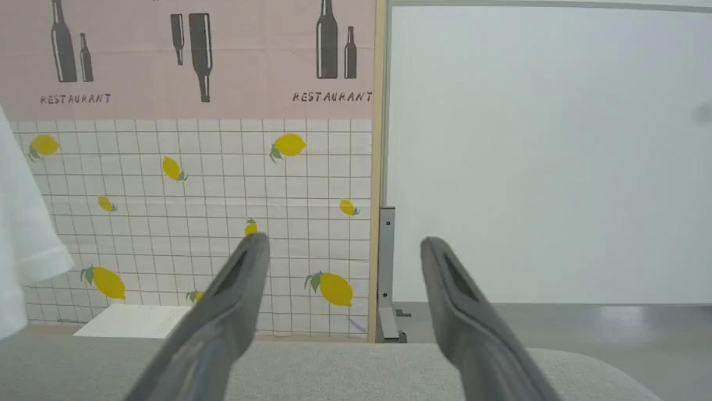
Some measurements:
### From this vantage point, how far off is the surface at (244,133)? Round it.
86 cm

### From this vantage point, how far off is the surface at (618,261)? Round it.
112 cm

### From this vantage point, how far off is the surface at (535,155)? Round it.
106 cm

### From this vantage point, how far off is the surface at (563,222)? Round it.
110 cm

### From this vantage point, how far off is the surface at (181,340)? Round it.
7 cm

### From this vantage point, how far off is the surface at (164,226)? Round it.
91 cm

